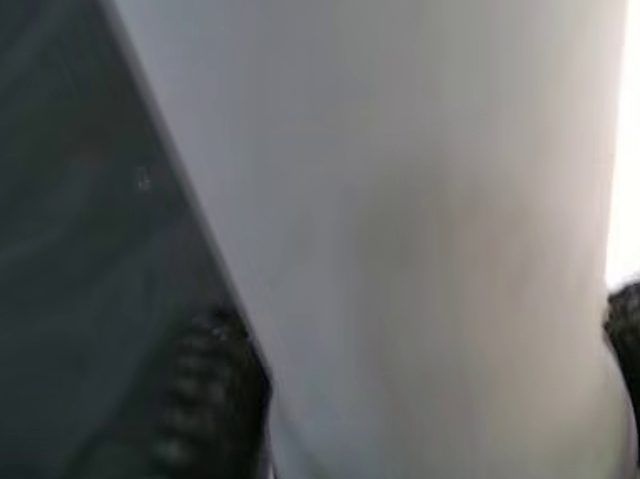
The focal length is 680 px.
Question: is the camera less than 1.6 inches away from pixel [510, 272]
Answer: no

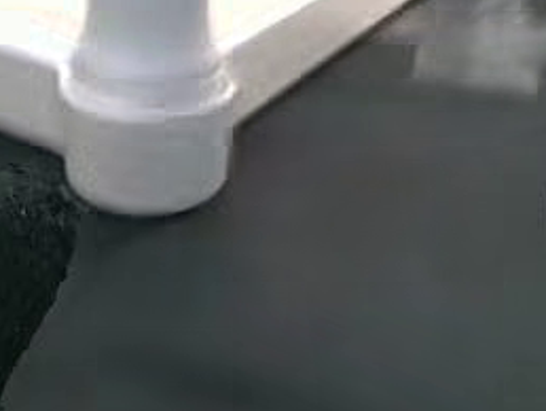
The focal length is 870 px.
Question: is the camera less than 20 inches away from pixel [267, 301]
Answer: yes

